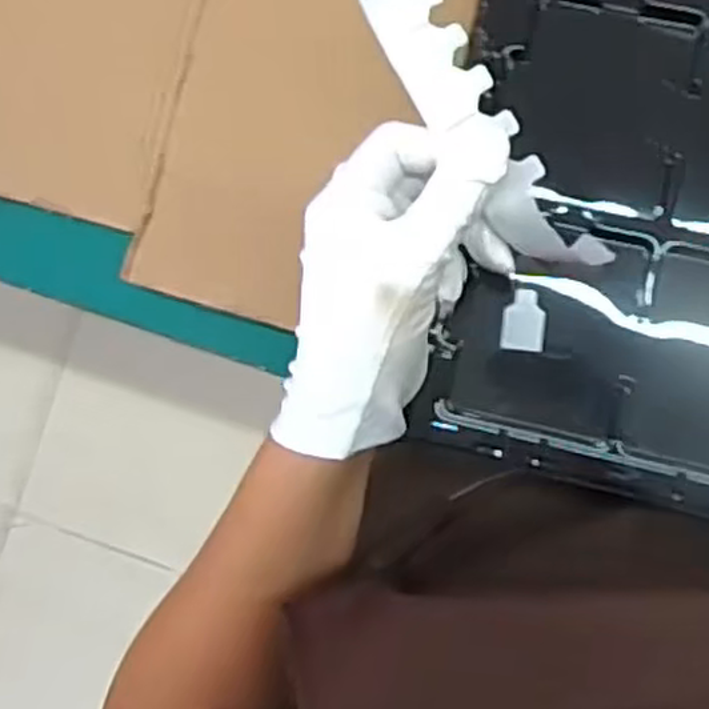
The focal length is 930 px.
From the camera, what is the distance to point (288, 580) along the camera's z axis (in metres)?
0.41

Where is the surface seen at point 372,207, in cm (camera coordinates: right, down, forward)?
(0.7, -5.8, 36.6)

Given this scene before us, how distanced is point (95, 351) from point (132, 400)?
11.9 centimetres

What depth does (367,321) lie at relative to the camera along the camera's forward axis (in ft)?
1.17

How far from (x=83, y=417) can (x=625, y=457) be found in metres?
1.09

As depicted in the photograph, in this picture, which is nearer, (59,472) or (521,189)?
(521,189)

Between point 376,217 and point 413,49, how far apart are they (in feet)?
0.22

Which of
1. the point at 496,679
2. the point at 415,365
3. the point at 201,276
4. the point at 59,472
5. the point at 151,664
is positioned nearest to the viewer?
the point at 496,679

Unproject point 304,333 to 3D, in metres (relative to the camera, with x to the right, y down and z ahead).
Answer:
(-0.020, -0.009, 0.385)

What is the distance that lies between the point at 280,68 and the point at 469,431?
0.27 metres

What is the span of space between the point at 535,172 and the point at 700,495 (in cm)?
16.9

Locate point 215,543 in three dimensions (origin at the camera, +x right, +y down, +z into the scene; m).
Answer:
(-0.063, 0.086, 0.429)

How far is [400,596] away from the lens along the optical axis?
0.38 m

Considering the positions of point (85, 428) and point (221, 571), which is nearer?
point (221, 571)

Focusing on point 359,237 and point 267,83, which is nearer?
point 359,237

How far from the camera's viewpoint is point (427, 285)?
35.7 centimetres

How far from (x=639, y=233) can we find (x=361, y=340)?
0.493 feet

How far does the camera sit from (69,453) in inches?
54.07

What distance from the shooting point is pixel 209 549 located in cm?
43.1

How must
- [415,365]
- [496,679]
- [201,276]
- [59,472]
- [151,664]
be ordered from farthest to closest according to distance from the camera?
[59,472], [201,276], [151,664], [415,365], [496,679]

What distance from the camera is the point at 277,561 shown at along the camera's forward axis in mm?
411

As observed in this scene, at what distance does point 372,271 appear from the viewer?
356 mm

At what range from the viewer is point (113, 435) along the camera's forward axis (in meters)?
1.42
